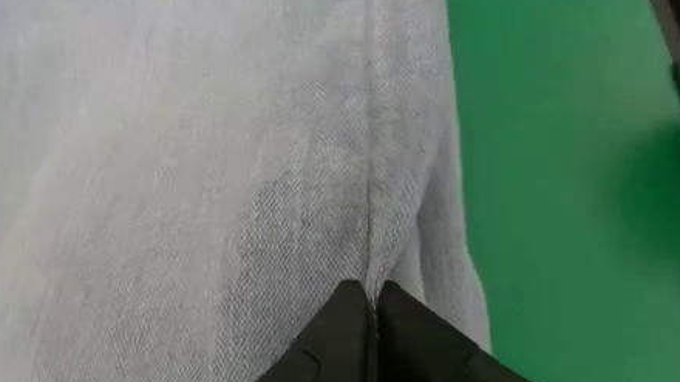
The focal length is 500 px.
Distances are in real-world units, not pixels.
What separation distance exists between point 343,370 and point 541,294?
0.394ft

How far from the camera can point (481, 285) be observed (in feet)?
0.542

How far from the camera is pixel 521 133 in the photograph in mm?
182

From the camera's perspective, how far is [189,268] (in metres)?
0.142

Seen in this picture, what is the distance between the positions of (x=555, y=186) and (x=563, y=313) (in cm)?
4.3

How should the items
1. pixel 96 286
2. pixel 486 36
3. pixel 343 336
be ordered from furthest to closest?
pixel 486 36, pixel 96 286, pixel 343 336

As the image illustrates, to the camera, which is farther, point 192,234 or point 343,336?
point 192,234

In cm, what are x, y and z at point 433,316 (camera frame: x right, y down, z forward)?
(1.6, 2.1, 8.5)

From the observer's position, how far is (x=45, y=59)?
0.175 meters

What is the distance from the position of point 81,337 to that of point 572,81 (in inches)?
7.29

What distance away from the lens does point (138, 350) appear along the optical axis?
134 mm

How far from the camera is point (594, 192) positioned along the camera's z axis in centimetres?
17.6

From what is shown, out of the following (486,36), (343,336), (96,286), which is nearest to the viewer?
(343,336)

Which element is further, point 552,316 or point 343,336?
point 552,316

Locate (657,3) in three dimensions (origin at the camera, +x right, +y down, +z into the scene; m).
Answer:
(0.119, -0.070, 0.198)

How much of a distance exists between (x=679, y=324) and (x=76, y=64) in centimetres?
22.1

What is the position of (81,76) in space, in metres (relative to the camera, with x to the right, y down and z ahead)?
(-0.092, -0.041, 0.172)

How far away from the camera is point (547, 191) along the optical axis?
17.6 centimetres

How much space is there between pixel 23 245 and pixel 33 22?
0.282 feet

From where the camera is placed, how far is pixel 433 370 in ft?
0.215

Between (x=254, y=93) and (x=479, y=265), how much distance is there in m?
0.093

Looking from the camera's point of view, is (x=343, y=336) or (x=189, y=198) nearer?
(x=343, y=336)

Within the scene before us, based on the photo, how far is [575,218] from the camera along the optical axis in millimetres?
173
